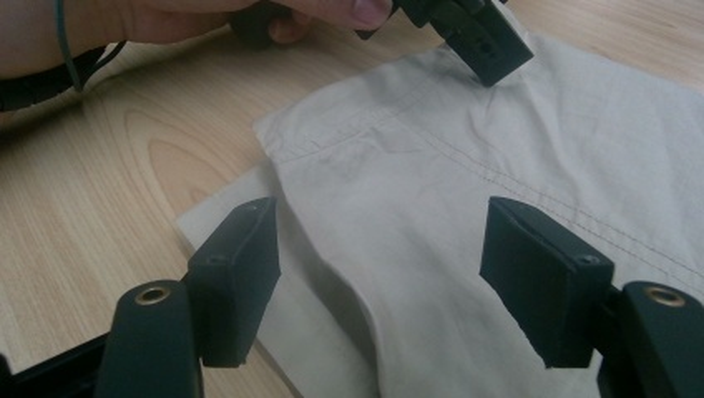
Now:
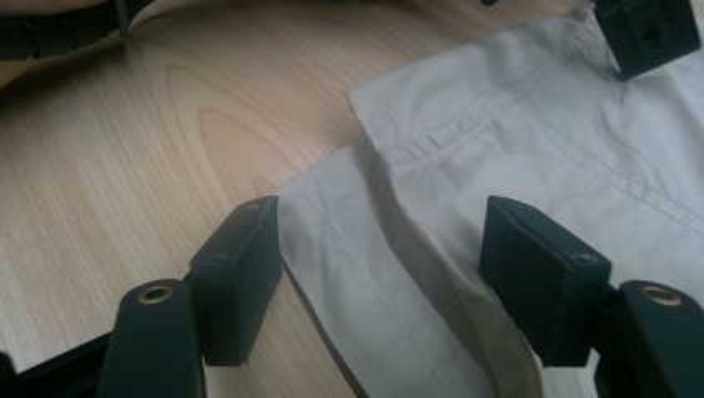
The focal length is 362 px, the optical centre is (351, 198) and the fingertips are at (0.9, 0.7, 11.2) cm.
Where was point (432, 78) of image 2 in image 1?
[316, 102]
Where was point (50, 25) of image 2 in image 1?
[13, 86]
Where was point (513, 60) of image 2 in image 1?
[393, 83]
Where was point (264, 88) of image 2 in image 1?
[202, 121]
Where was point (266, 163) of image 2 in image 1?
[201, 177]
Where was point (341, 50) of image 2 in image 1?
[266, 86]
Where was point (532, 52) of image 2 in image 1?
[410, 75]
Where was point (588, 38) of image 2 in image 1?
[455, 61]
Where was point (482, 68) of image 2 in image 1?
[365, 92]
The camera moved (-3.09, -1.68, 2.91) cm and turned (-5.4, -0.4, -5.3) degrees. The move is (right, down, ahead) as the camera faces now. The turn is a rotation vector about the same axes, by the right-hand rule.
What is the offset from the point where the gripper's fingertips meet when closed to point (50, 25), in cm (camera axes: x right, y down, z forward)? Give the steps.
Match in image 1: (13, 86)
Lens distortion: small, but the parallax is too slight for a reliable depth
Estimated depth ≈ 11.5 cm
Right of the camera = (x - centre x) · depth / focal length = (50 - 351) · 11.5 / 362 = -9.6 cm
Down from the camera = (y - centre y) · depth / focal length = (25 - 198) · 11.5 / 362 = -5.5 cm
Offset = (right, down, depth) - fingertips = (-9.6, -5.5, 11.5) - (0.9, 0.7, 11.2) = (-10.5, -6.2, 0.3) cm
Between the fingers? no
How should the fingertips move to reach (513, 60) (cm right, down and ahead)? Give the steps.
Match in image 1: (393, 83)
Lens distortion: small
With the camera's turn undone = (393, 83) rotated by (5.4, 0.4, 5.3) degrees = (410, 49)
Parallax in x = 410 - 513 = -103 px
Pixels from centre = 410 - 351 = 59 px
Depth = (focal length · move right - pixels from centre · move ahead) / parallax = (362 · (-3.09) - 59 · 2.91) / (-103) = (-1118.58 - 171.69) / (-103) = -1290.27 / (-103) = 12.5 cm
Right of the camera = (x - centre x) · depth / focal length = (513 - 351) · 12.5 / 362 = 5.6 cm
Down from the camera = (y - centre y) · depth / focal length = (60 - 198) · 12.5 / 362 = -4.8 cm
Offset = (right, down, depth) - fingertips = (5.6, -4.8, 12.5) - (0.9, 0.7, 11.2) = (4.7, -5.5, 1.3) cm
Between the fingers? no
